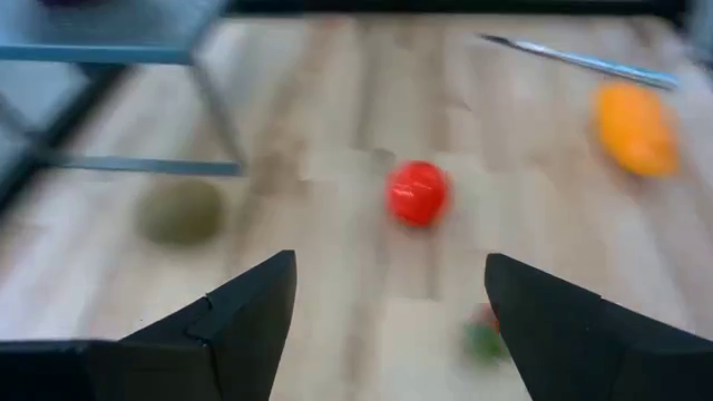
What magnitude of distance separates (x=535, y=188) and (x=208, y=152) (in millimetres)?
327

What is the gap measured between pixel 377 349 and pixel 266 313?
0.19 meters

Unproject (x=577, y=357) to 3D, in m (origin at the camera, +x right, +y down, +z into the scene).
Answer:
(0.042, 0.029, 0.069)

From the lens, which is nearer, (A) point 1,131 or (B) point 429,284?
(B) point 429,284

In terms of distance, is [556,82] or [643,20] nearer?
[556,82]

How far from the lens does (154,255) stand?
30.7cm

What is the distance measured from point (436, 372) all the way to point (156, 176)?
314mm

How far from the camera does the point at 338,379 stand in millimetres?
245

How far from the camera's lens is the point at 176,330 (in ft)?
0.20

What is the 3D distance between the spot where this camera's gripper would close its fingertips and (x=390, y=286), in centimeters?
18.0

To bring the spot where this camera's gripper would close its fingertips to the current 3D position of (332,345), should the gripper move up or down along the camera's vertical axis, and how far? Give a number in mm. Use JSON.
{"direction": "down", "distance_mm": 83}

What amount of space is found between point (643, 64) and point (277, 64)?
453mm

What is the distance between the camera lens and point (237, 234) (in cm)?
31.7

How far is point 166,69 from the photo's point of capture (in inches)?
18.44

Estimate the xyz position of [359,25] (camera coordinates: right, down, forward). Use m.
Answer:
(-0.001, -0.254, 0.511)

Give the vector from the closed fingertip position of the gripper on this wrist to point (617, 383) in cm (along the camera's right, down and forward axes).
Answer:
(3.3, 1.1, -5.0)

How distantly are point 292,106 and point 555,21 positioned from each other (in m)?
0.39

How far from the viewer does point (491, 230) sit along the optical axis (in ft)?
1.01

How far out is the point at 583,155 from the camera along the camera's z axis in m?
0.35

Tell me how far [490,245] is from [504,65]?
261 millimetres

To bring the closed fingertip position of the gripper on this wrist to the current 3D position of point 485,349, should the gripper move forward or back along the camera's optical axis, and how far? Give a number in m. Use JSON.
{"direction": "forward", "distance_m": 0.128}

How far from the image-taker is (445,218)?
318 mm

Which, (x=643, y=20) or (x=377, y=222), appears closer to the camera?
(x=377, y=222)

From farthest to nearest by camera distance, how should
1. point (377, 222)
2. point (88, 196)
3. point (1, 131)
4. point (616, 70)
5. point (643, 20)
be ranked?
point (643, 20), point (616, 70), point (1, 131), point (88, 196), point (377, 222)

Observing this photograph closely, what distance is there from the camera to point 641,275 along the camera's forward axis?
0.915 feet

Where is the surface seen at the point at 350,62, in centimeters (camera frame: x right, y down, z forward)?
(-1.2, -18.0, 46.0)

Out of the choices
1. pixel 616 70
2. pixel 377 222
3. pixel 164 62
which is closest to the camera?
pixel 164 62
